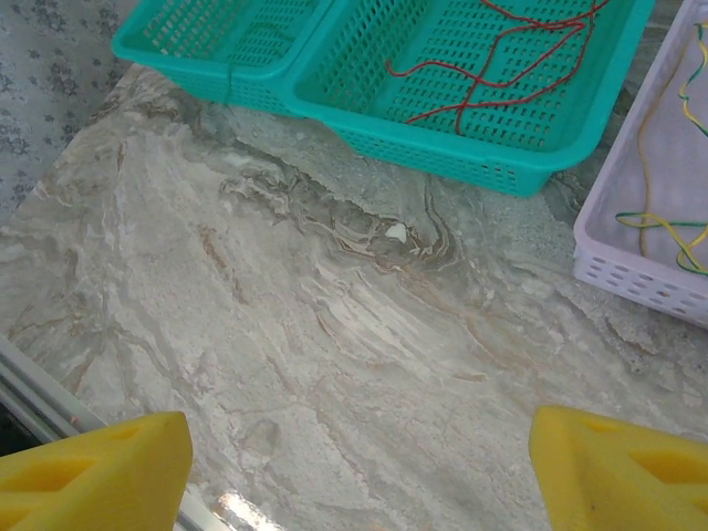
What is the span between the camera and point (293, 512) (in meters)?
0.338

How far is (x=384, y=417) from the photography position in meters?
0.348

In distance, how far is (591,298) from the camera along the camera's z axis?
0.340m

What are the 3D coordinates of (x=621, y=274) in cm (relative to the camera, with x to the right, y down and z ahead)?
(18.5, 0.6, 29.9)

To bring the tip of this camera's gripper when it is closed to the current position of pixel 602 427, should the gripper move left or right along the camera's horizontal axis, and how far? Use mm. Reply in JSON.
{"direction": "right", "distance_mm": 44}

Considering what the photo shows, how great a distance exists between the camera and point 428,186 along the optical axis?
16.65 inches

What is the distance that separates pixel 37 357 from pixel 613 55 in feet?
2.026

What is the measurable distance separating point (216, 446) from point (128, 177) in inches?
14.45

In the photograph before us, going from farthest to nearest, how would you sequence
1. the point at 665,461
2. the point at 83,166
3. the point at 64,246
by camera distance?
1. the point at 83,166
2. the point at 64,246
3. the point at 665,461

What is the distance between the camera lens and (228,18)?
0.594 m

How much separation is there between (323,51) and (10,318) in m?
0.478

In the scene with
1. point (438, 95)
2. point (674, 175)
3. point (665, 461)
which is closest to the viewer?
point (665, 461)

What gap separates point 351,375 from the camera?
37.0cm

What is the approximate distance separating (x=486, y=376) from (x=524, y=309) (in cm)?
6.4

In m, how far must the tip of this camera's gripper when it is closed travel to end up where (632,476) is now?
0.050

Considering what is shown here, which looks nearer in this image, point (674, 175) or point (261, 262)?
point (674, 175)

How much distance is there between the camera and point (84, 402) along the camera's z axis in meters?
0.435

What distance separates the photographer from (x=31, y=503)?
0.195ft

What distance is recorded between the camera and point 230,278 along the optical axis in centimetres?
44.6

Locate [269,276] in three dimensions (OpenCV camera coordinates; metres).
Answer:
(-0.086, 0.010, 0.434)

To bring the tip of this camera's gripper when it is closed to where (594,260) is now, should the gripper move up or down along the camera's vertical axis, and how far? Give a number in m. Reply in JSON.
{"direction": "up", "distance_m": 0.039}

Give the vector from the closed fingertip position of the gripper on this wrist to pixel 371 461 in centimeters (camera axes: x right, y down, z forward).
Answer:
(1.1, 11.8, 24.4)

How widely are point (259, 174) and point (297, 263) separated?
13.1cm

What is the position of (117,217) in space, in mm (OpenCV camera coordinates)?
(-294, -60, 530)

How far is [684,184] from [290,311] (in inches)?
13.97

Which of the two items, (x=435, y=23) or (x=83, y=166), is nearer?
(x=435, y=23)
